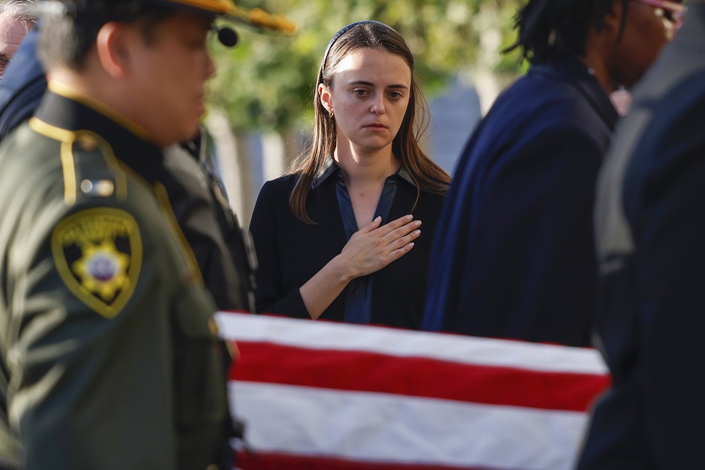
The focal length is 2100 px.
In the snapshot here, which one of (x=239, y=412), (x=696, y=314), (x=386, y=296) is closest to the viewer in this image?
(x=696, y=314)

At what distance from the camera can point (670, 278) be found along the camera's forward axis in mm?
3592

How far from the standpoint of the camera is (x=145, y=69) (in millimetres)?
4094

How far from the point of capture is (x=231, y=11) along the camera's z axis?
4344 mm

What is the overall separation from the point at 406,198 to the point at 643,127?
14.2 ft

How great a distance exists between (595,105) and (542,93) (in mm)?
143

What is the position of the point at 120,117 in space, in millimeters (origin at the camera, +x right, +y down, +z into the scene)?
(-455, -231, 4125)

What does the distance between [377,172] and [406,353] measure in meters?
3.14

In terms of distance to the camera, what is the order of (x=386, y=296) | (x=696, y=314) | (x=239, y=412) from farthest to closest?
(x=386, y=296) > (x=239, y=412) > (x=696, y=314)

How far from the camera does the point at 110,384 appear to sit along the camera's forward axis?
12.0ft

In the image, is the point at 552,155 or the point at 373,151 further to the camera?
the point at 373,151

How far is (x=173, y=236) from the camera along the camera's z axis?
405cm

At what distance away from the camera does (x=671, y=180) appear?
364 centimetres

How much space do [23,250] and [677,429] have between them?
1.19m

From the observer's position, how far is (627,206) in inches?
149

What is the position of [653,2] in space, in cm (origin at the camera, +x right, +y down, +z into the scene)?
(78, -60, 543)

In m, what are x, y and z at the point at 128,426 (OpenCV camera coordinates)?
(-0.40, 0.34, 3.70)

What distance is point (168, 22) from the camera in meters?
4.16

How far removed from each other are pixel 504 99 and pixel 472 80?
2541 cm

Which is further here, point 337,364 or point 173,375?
point 337,364

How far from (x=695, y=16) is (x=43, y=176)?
4.16 feet

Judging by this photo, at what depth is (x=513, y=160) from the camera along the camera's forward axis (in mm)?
5348

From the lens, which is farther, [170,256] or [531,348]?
[531,348]
